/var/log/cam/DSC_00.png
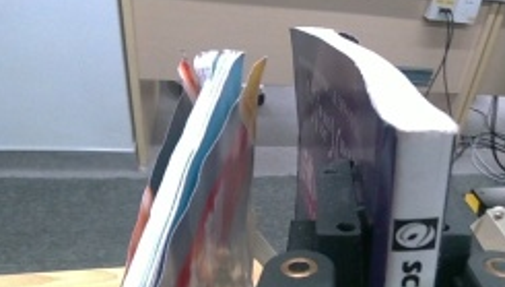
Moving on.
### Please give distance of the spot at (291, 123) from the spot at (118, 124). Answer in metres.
0.7 m

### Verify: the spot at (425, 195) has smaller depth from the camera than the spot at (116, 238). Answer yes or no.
Yes

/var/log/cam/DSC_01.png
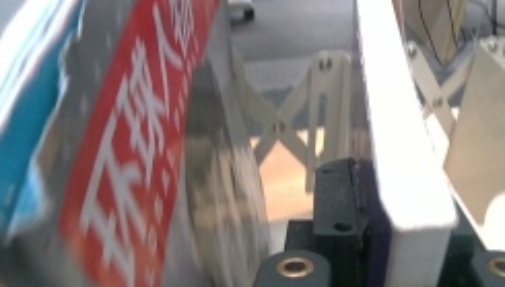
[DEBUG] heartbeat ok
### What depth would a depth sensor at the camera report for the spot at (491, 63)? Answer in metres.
0.3 m

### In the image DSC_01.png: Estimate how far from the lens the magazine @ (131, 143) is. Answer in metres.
0.1 m

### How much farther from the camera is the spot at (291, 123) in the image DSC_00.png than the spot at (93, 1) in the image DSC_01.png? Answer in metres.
1.9 m

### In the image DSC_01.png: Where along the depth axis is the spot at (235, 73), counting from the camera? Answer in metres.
0.3 m

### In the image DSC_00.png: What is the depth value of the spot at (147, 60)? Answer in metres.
1.5 m

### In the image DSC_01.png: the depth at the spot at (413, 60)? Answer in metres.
0.3 m

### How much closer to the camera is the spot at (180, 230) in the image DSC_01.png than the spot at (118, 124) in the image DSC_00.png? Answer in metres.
1.4 m

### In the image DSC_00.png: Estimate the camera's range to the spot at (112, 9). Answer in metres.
1.4 m

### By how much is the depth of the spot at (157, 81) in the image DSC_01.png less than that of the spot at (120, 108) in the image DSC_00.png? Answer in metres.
1.4 m

